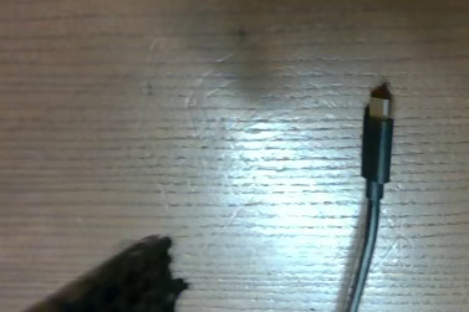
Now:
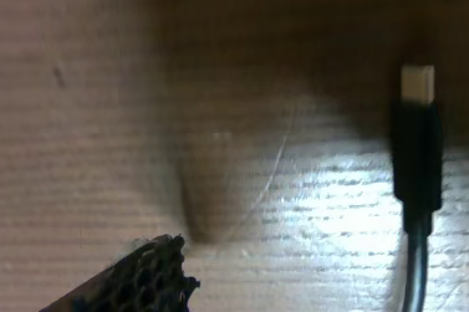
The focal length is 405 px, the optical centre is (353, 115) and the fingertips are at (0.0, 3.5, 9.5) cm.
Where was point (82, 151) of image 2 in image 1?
[155, 138]
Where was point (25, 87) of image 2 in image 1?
[124, 94]
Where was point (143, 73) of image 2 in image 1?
[209, 89]
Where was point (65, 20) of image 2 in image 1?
[162, 54]
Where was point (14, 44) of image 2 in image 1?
[123, 66]
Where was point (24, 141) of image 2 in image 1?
[114, 130]
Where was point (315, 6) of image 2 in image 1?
[325, 60]
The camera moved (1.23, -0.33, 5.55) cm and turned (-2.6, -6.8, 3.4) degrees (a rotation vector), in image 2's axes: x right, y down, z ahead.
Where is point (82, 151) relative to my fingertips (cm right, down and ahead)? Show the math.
In image 1: (155, 138)
Lens distortion: small
With the camera's turn undone = (155, 138) rotated by (2.6, 6.8, -3.4) degrees = (213, 129)
Disparity in x = 213 - 82 = 131 px
Pixels from centre = 213 - 353 = -140 px
Depth = (focal length * move right - pixels from centre * move ahead) / disparity = (405 * 1.23 - (-140) * 5.55) / 131 = (498.15 - (-777)) / 131 = 1275.15 / 131 = 9.7 cm
Right of the camera = (x - centre x) * depth / focal length = (82 - 353) * 9.7 / 405 = -6.5 cm
Down from the camera = (y - centre y) * depth / focal length = (151 - 115) * 9.7 / 405 = 0.9 cm
From the fingertips = (right, down, depth) - fingertips = (-6.5, 0.9, 9.7) - (0.0, 3.5, 9.5) = (-6.5, -2.6, 0.2) cm
Between the fingers? no
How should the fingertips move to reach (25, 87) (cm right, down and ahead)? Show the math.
In image 1: (124, 94)
Lens distortion: small
With the camera's turn undone = (124, 94) rotated by (2.6, 6.8, -3.4) degrees = (182, 89)
Disparity in x = 182 - 25 = 157 px
Pixels from centre = 182 - 353 = -171 px
Depth = (focal length * move right - pixels from centre * move ahead) / disparity = (405 * 1.23 - (-171) * 5.55) / 157 = (498.15 - (-949.05)) / 157 = 1447.2 / 157 = 9.2 cm
Right of the camera = (x - centre x) * depth / focal length = (25 - 353) * 9.2 / 405 = -7.5 cm
Down from the camera = (y - centre y) * depth / focal length = (87 - 115) * 9.2 / 405 = -0.6 cm
From the fingertips = (right, down, depth) - fingertips = (-7.5, -0.6, 9.2) - (0.0, 3.5, 9.5) = (-7.5, -4.1, -0.3) cm
Between the fingers? no
